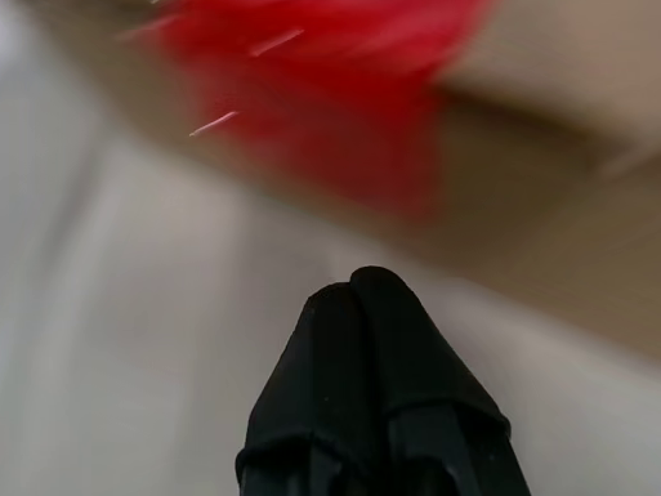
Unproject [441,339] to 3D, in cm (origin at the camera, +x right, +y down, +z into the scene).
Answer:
(1.5, 1.3, 7.0)

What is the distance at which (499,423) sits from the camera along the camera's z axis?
0.060 metres

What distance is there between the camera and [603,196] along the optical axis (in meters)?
0.079

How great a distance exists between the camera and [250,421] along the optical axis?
63 mm

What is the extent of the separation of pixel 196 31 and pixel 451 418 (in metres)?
0.076

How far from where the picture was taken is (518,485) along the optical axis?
5.5 cm

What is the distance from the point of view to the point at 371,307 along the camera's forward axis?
0.245 feet

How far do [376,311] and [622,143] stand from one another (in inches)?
1.61

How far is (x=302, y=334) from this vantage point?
0.236 feet

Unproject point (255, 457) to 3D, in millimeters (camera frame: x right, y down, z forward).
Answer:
(-9, 24, 58)

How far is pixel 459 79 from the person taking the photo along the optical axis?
7.1cm

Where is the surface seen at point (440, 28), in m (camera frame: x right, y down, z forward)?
(0.016, -0.032, 0.075)

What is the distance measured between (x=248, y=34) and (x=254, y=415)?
0.196ft

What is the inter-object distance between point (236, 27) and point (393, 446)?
6.9cm

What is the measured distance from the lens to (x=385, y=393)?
6.3cm

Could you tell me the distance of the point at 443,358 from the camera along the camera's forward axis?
0.065 m
